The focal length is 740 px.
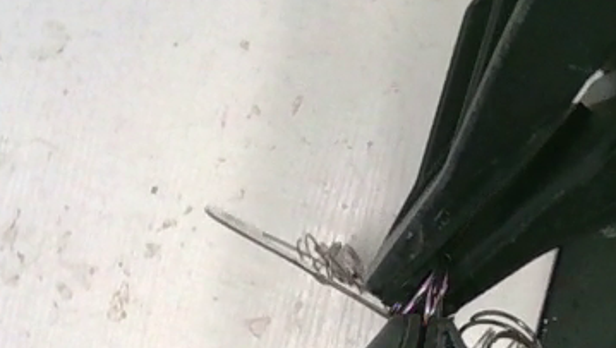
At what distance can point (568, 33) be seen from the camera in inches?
4.56

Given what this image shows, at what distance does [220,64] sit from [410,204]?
286 millimetres

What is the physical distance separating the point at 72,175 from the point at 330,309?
0.536 feet

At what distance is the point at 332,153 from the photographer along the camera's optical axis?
1.348ft

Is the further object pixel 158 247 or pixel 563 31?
pixel 158 247

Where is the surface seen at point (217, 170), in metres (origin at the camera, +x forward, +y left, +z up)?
(0.426, 0.048, 0.001)

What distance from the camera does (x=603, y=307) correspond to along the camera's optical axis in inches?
14.39

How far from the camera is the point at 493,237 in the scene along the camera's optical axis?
14.9 cm

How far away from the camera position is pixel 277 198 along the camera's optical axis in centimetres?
41.6

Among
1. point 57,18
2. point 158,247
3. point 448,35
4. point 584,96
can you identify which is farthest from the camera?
point 57,18

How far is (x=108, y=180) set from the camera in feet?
1.446

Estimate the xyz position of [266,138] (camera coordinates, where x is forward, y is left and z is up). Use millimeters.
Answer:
(421, 20, 19)

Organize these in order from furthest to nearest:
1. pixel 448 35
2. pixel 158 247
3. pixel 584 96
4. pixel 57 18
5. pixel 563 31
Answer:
pixel 57 18 > pixel 158 247 > pixel 448 35 > pixel 584 96 > pixel 563 31

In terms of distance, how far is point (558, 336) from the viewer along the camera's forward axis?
1.214ft

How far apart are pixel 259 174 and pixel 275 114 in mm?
34

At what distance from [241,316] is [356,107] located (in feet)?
0.427

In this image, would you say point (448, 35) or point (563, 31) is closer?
point (563, 31)

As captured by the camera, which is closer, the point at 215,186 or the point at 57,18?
the point at 215,186

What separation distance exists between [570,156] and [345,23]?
291mm

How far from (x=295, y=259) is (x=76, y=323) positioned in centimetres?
12.9

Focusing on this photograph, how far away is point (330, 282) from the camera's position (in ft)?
1.312

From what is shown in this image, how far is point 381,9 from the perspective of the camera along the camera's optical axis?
0.412 m

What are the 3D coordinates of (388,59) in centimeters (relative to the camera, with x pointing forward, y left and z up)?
(40.8, -4.5, 6.2)
